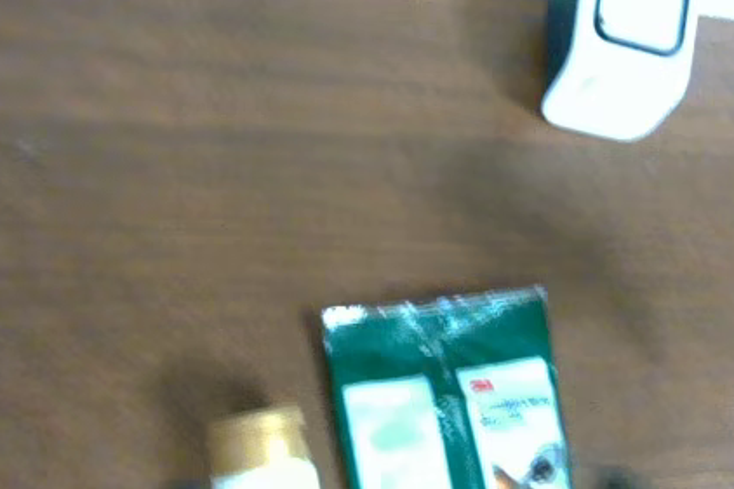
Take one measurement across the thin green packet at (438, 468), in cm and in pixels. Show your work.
Physical span ≈ 13.1 cm
Edge pixels: (351, 486), (565, 443)
Apparent span = √((565 - 351)² + (486 - 443)²) = 218 px
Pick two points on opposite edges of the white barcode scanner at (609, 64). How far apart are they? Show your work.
Physical span ≈ 9.7 cm
Edge pixels: (548, 60), (689, 70)
Apparent span = √((689 - 548)² + (70 - 60)²) = 141 px
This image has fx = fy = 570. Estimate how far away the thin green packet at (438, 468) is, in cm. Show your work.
Depth = focal length × physical span / apparent span = 570 × 13.1 / 218 = 34.3 cm
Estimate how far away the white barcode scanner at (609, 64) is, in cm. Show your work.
Depth = focal length × physical span / apparent span = 570 × 9.7 / 141 = 39.2 cm
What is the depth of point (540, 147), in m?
0.42
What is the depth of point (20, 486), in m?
0.28
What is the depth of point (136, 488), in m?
0.29
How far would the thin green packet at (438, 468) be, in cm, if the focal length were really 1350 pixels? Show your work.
Depth = focal length × physical span / apparent span = 1350 × 13.1 / 218 = 81.1 cm
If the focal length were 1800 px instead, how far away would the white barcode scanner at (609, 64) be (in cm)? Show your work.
Depth = focal length × physical span / apparent span = 1800 × 9.7 / 141 = 123.8 cm
